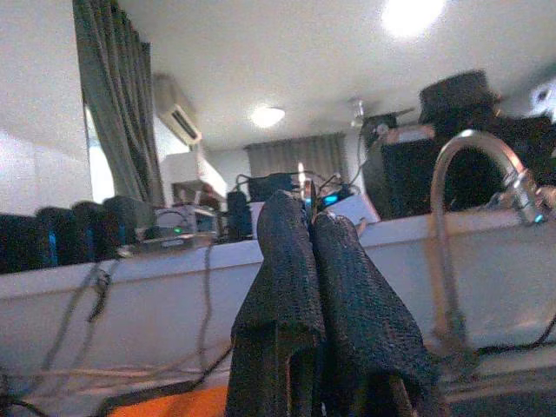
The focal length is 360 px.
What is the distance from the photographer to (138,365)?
1.649ft

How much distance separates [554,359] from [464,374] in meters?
0.14

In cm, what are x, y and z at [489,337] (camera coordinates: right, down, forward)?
(32.2, 19.8, 53.1)

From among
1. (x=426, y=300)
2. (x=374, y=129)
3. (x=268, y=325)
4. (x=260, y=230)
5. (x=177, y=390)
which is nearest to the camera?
(x=268, y=325)

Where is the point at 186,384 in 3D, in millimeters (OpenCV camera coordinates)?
(-127, 238, 470)

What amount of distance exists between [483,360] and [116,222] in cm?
60.6

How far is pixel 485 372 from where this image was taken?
48.1 cm

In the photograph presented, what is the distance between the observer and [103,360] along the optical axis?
1.654ft

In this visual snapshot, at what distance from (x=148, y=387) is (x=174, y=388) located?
0.06 meters

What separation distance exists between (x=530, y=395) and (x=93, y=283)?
605mm

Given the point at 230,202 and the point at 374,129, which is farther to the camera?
the point at 374,129

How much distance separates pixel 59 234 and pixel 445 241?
0.61m

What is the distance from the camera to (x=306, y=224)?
9.2 centimetres

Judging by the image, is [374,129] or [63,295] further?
[374,129]

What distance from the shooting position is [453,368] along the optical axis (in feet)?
1.57

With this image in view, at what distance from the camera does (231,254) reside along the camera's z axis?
516mm

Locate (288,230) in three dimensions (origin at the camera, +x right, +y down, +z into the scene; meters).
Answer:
(0.002, 0.005, 0.082)

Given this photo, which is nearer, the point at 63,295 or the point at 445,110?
the point at 63,295

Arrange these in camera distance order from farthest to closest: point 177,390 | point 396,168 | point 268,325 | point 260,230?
point 396,168 > point 177,390 > point 260,230 > point 268,325

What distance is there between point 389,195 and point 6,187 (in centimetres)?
86.5

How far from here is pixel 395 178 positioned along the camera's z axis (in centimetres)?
62.6

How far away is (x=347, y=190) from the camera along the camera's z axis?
0.54m

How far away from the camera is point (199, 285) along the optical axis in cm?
51.0
